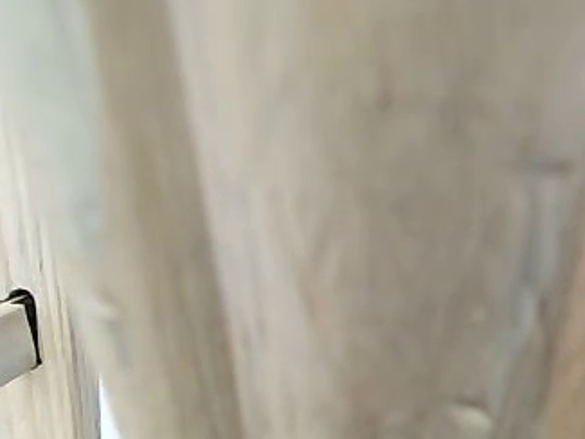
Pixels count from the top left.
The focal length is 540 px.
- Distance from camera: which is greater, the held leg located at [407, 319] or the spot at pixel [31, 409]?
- That's the spot at pixel [31, 409].
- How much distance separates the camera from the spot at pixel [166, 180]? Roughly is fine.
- Close to 5 cm.
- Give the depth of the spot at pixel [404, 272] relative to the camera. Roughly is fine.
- About 4 cm.
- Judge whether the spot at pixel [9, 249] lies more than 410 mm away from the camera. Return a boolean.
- false
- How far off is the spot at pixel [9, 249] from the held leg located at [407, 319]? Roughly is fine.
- I get 20 cm.
